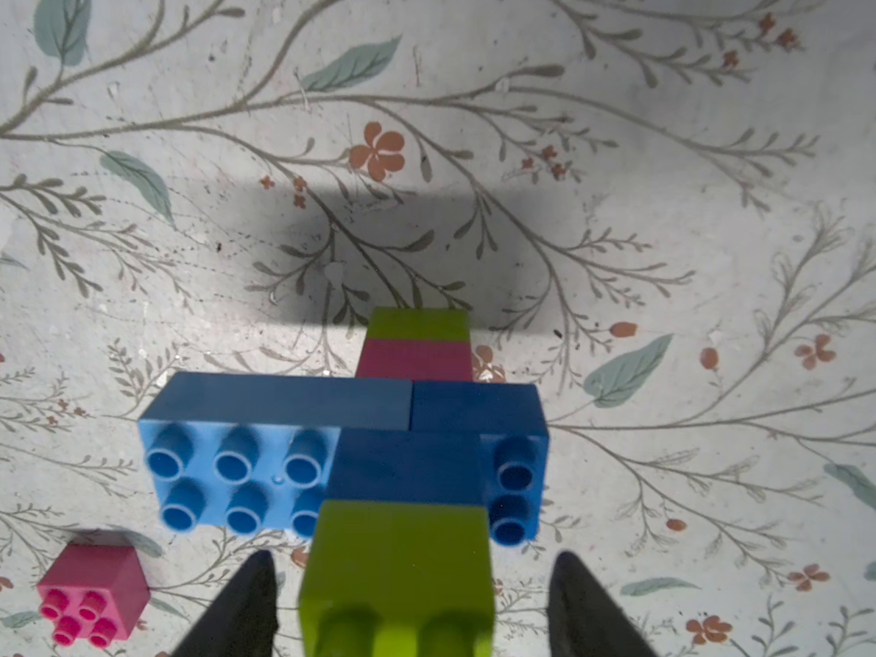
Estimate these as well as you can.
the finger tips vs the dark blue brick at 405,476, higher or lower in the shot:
lower
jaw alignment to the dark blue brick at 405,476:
left 3mm, then up 14mm
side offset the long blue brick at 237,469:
left 43mm
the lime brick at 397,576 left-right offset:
left 4mm
